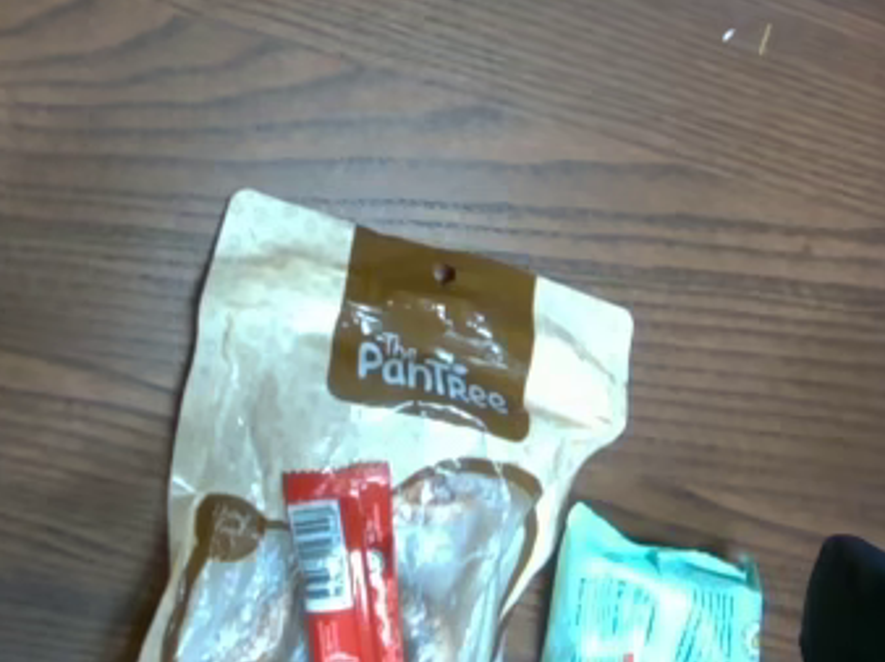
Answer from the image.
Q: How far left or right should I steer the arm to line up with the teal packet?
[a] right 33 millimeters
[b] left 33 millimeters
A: a
